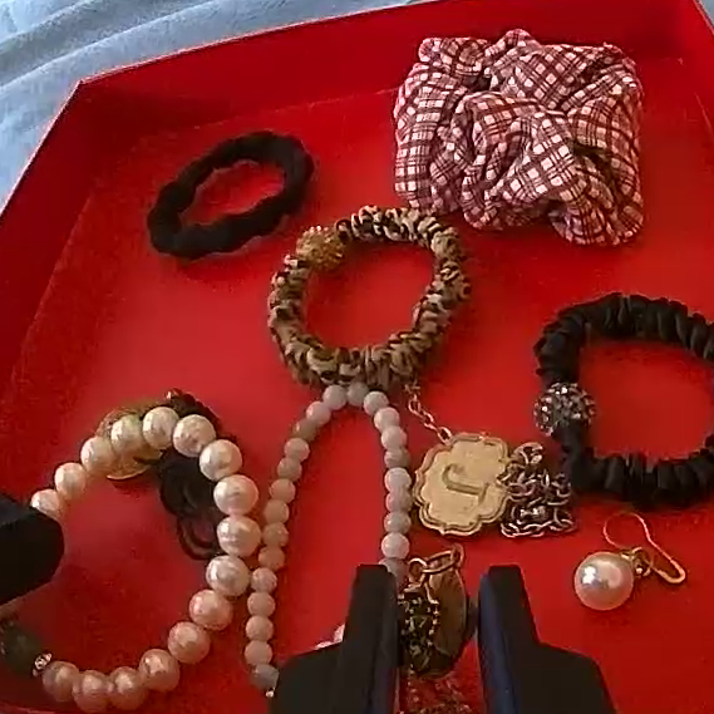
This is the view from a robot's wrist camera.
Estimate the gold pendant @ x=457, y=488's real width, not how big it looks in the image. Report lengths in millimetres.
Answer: 20 millimetres
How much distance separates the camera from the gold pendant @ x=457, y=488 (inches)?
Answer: 6.6 inches
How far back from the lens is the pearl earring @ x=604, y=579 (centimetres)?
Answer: 14.4 centimetres
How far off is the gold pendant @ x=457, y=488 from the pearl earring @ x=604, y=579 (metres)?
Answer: 0.039 metres
